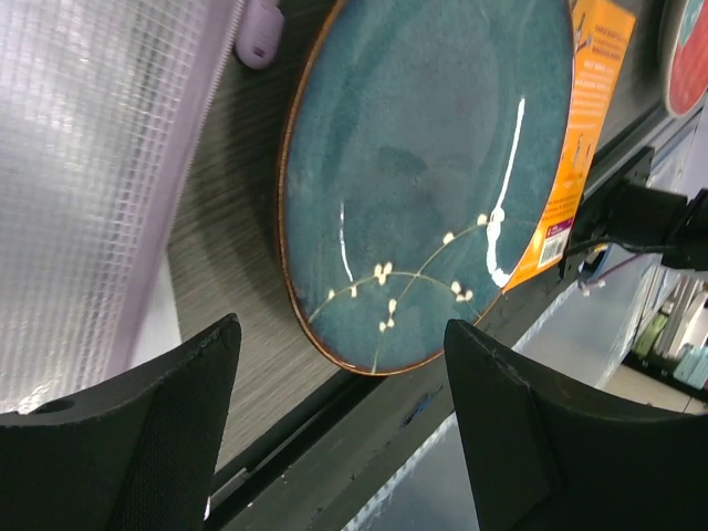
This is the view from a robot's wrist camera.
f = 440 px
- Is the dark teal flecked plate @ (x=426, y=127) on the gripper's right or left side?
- right
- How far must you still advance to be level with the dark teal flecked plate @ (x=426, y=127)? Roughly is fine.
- 0.11 metres
